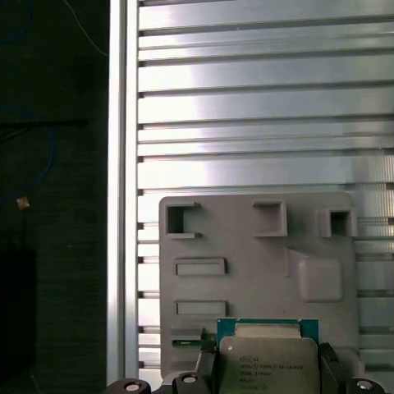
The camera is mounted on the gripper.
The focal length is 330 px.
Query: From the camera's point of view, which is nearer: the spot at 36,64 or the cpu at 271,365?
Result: cpu at 271,365
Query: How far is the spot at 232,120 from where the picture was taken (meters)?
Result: 0.384
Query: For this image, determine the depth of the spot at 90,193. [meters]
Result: 1.293
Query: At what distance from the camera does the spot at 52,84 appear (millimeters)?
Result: 1351
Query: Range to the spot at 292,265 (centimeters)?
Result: 31.4
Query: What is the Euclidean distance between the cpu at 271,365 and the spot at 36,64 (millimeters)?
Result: 1546
